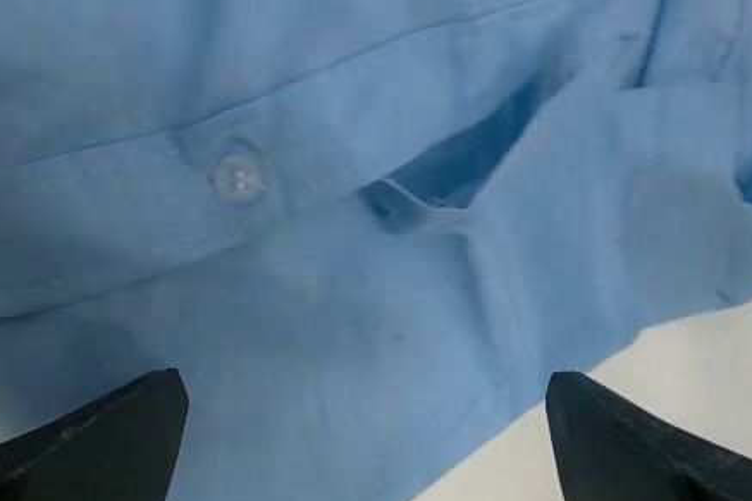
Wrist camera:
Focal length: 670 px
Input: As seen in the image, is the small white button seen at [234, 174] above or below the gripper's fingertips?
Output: Above
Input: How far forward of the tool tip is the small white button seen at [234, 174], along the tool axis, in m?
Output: 0.032 metres
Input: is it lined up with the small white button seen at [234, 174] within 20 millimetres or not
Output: No
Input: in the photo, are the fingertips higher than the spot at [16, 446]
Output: Yes
